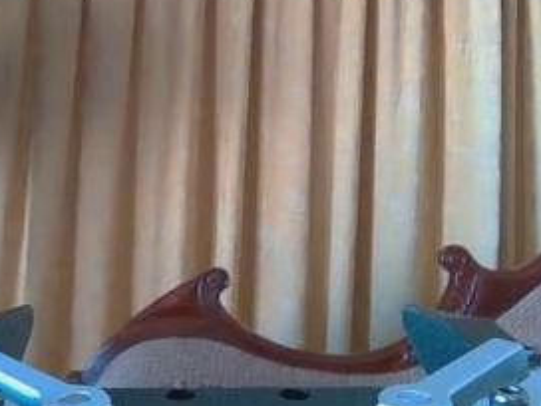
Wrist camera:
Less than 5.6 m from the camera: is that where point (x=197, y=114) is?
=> Yes
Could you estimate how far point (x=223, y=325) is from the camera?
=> 1.84 m
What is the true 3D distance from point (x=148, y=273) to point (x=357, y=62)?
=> 0.90 m
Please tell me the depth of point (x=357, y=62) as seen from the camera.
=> 2.39 m
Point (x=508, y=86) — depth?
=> 2.42 m
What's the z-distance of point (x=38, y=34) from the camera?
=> 2.34 m
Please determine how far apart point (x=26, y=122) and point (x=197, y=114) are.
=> 0.53 m
